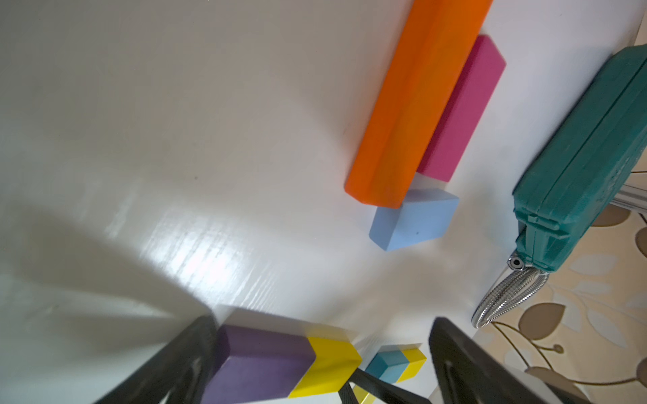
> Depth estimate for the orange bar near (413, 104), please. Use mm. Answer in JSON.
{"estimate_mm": 88}
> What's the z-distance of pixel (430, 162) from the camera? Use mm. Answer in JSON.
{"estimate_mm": 113}
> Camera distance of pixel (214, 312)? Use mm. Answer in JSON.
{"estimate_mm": 94}
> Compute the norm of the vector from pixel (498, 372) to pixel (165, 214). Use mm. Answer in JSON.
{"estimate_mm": 108}
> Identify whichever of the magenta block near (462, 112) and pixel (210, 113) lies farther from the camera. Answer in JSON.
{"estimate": "magenta block near (462, 112)"}
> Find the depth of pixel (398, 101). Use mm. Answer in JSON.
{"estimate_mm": 86}
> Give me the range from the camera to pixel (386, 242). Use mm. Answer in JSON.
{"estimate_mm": 125}
